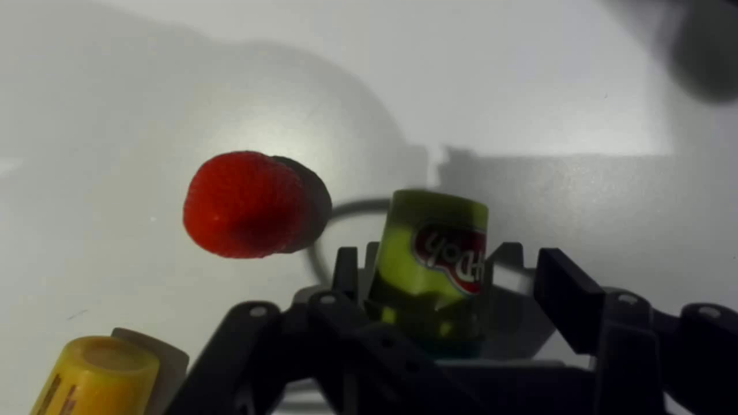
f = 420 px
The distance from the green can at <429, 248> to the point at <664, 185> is 4.4 in.
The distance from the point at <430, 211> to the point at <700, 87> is 5.1 in.
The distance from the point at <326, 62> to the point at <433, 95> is 1.9 in.
